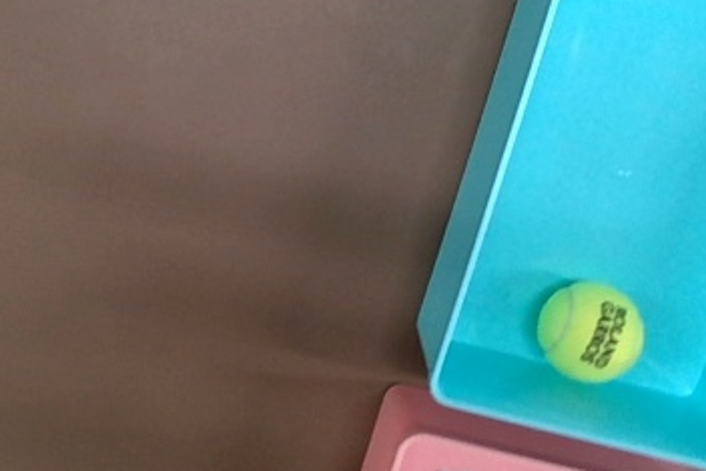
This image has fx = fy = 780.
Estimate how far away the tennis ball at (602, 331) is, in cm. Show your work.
True size ≈ 6.8 cm
Edges: (538, 331), (642, 331)
Size in pixels = 642 − 538 = 104 px
Depth = focal length × true size / size in pixels = 780 × 6.8 / 104 = 51.0 cm
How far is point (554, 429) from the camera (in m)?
0.484
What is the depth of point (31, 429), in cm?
58.8
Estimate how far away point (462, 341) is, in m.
0.578
